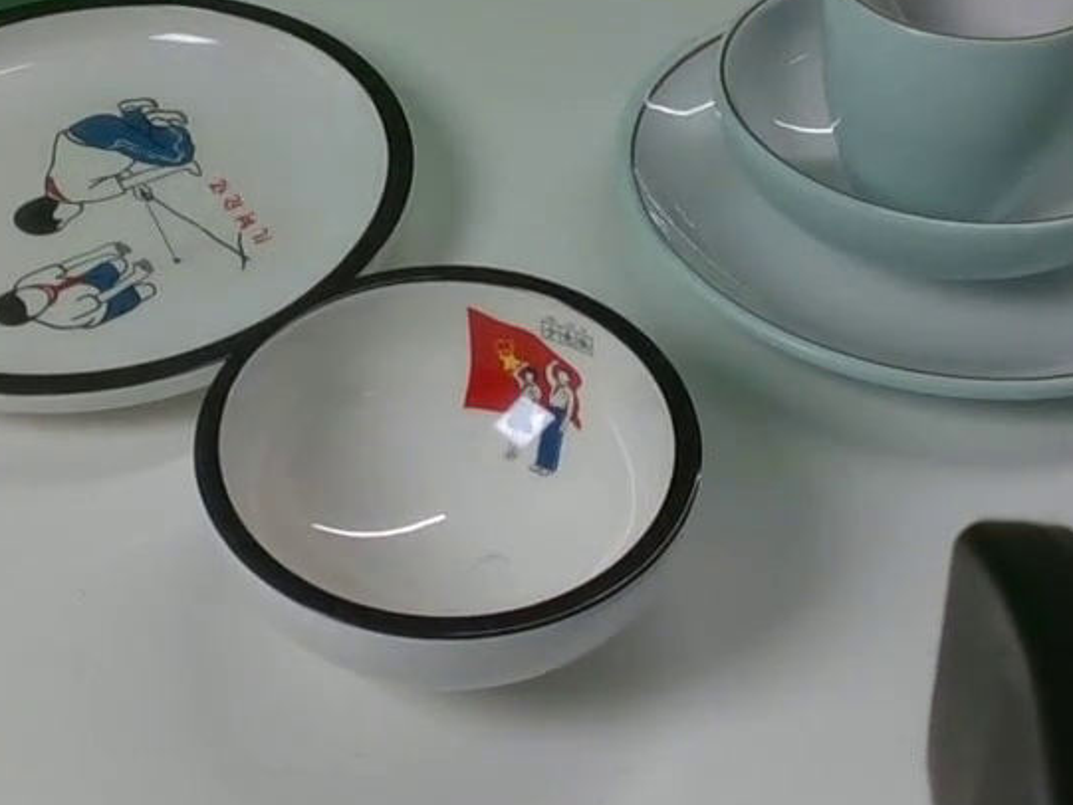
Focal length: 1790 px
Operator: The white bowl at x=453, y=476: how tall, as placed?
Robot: 0.056 m
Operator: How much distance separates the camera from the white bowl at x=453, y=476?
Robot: 0.451 m
